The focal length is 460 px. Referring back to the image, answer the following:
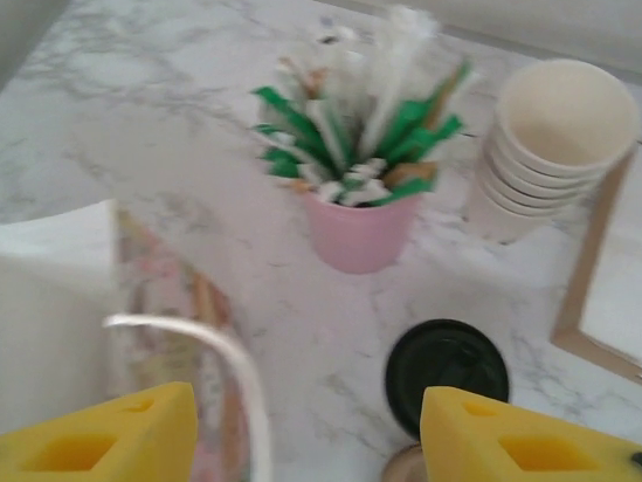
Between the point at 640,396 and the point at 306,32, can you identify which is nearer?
the point at 640,396

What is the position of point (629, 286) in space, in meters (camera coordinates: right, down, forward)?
(0.271, 0.039, 0.412)

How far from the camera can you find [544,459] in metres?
0.074

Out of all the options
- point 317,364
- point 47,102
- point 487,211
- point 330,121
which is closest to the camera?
point 330,121

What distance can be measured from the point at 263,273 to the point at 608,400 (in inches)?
13.50

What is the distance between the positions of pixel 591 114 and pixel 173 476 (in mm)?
350

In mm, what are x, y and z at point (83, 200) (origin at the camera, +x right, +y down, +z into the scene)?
(-279, -47, 530)

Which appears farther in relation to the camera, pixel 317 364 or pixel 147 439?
pixel 317 364

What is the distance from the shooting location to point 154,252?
0.872 feet

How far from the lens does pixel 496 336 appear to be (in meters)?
0.449

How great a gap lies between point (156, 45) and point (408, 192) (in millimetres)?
475

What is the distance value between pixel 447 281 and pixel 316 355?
0.150 m

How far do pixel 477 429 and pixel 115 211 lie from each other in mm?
202

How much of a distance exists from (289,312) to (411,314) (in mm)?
121

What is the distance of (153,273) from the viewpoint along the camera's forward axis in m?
0.257

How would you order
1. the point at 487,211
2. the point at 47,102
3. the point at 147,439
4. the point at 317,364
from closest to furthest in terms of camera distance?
1. the point at 147,439
2. the point at 487,211
3. the point at 317,364
4. the point at 47,102

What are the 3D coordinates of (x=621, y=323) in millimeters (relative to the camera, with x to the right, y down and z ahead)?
(256, 70, 401)

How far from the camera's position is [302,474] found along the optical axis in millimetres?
417

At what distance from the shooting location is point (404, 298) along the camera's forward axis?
1.531 feet

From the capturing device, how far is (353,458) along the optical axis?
1.376ft

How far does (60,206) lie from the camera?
20.80 inches

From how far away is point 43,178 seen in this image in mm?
543

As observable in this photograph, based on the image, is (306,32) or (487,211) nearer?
(487,211)
